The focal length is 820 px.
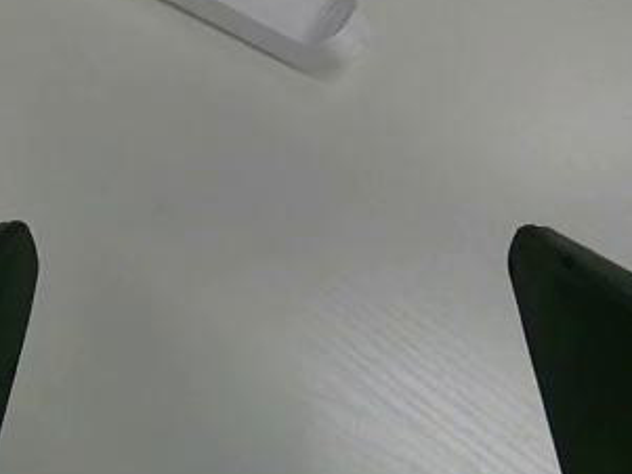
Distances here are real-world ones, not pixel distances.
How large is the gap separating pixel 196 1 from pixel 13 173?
109mm

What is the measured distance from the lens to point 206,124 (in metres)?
0.355

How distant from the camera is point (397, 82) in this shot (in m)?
0.367

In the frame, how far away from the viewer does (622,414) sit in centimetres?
10.8

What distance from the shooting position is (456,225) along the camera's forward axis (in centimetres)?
35.3

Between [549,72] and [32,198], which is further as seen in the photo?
[549,72]

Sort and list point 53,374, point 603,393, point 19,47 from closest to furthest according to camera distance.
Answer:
point 603,393 < point 53,374 < point 19,47

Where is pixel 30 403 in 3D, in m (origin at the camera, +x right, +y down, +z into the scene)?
(-0.111, 0.064, 0.323)

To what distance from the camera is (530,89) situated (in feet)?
1.218

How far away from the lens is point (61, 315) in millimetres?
331

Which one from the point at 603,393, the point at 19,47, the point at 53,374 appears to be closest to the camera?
the point at 603,393

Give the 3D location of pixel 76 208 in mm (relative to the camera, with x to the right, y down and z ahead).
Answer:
(-101, -12, 342)

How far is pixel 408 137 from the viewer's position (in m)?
0.361

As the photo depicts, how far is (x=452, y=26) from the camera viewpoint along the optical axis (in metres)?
0.376

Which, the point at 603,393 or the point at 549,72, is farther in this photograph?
the point at 549,72

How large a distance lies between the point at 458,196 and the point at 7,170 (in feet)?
0.636

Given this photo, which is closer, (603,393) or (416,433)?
(603,393)

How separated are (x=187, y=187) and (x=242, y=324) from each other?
62 mm

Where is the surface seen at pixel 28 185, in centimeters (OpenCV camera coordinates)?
(-12.2, -2.2, 34.3)

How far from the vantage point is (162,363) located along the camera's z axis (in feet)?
1.083

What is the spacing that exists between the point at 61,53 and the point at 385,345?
191 mm

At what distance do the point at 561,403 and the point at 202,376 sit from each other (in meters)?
0.218

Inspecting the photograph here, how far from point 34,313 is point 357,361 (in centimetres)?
13.1
